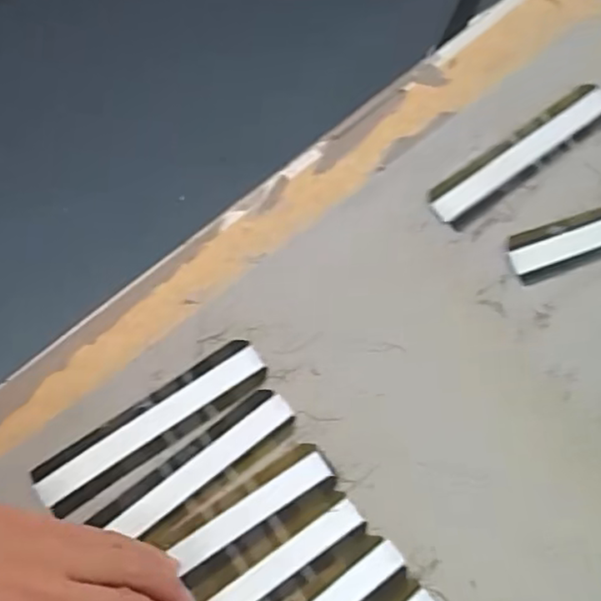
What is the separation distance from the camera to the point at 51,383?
0.373 metres

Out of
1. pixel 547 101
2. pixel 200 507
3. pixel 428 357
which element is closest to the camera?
pixel 200 507

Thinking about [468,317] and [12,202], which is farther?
[12,202]

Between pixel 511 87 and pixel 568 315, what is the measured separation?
15.7cm

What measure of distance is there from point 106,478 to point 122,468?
0.010 m

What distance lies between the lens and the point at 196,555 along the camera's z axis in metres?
0.346

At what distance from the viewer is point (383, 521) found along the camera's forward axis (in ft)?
1.178

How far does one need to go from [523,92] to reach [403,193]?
0.357 ft

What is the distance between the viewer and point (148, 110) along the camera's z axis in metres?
1.799

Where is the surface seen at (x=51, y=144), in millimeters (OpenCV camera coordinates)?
(-688, -430, 1814)

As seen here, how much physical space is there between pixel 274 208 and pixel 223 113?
5.264 ft

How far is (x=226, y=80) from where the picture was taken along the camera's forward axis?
1.918 metres

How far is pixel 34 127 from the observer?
1794 millimetres

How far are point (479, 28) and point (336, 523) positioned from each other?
0.334 metres

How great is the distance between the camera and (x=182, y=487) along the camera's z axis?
35.7cm

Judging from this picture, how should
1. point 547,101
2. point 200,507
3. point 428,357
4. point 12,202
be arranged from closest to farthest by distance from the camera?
point 200,507 < point 428,357 < point 547,101 < point 12,202

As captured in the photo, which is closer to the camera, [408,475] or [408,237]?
[408,475]

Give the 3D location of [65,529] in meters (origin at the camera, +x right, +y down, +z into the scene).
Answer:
(-0.113, 0.110, 0.308)

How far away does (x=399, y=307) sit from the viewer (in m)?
0.398

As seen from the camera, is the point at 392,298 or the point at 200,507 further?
the point at 392,298

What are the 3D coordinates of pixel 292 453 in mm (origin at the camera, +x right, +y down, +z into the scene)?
(-5, 85, 366)

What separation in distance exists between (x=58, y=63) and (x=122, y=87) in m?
0.179

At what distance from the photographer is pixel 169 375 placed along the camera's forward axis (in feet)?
1.237
